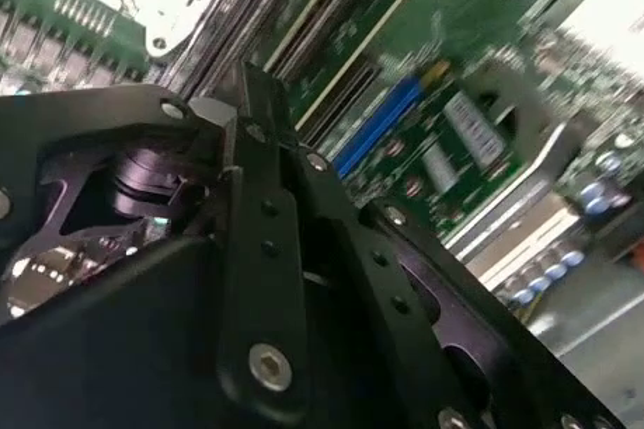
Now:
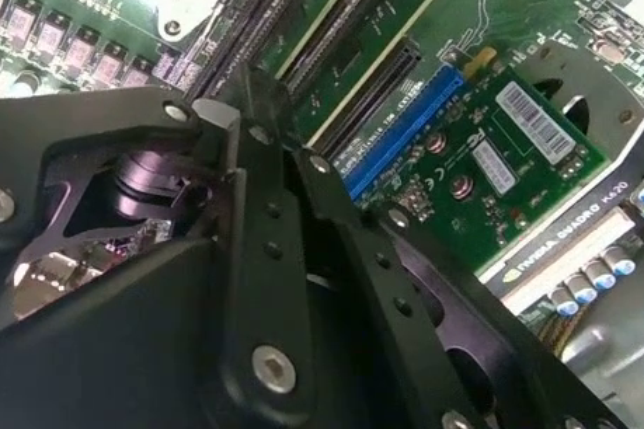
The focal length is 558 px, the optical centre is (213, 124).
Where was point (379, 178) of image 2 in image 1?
[347, 178]
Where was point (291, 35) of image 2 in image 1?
[264, 50]
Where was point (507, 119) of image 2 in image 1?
[452, 126]
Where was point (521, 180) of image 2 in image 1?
[460, 180]
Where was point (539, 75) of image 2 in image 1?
[481, 87]
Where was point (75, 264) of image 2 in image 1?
[72, 256]
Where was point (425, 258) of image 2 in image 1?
on the gripper
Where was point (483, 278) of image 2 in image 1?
hidden
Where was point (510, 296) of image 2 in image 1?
hidden
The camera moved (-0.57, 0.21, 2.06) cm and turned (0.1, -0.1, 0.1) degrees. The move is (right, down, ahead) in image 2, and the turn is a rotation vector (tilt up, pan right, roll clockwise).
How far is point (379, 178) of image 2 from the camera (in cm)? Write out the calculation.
Same point in image 1: (347, 178)
Lens distortion: small
Without the rotation = (347, 178) rotated by (-0.1, 0.1, -0.1) degrees = (348, 179)
Disparity in x = 348 - 379 = -31 px
Pixels from centre = 348 - 213 = 135 px
Depth = (focal length * move right - pixels from centre * move ahead) / disparity = (558 * (-0.57) - 135 * 2.06) / (-31) = (-318.06 - 278.1) / (-31) = -596.16 / (-31) = 19.2 cm
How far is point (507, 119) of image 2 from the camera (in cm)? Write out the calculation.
Same point in image 1: (452, 126)
Lens distortion: small
Without the rotation = (452, 126) rotated by (-0.1, 0.1, -0.1) degrees = (453, 127)
Disparity in x = 453 - 507 = -54 px
Pixels from centre = 453 - 213 = 240 px
Depth = (focal length * move right - pixels from centre * move ahead) / disparity = (558 * (-0.57) - 240 * 2.06) / (-54) = (-318.06 - 494.4) / (-54) = -812.46 / (-54) = 15.0 cm
